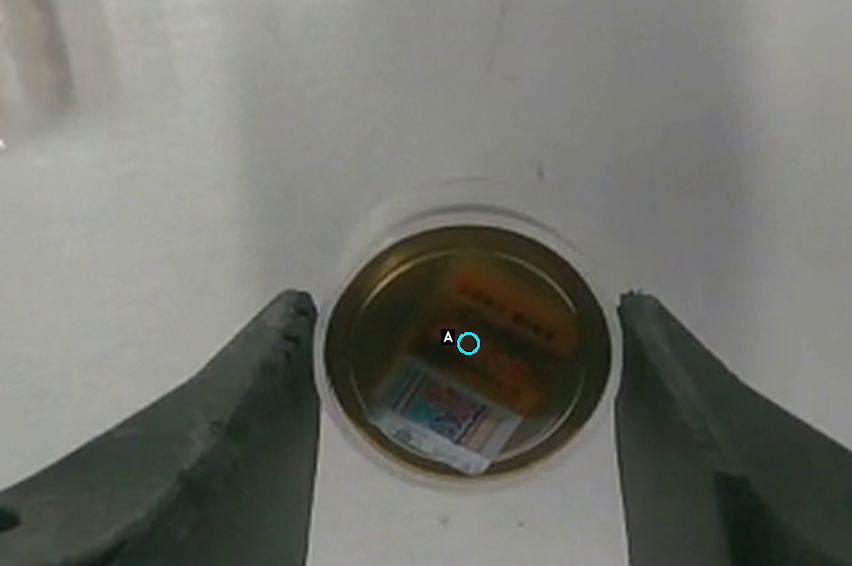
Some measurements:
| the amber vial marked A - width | 1.4 inches |
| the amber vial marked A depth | 5.5 inches |
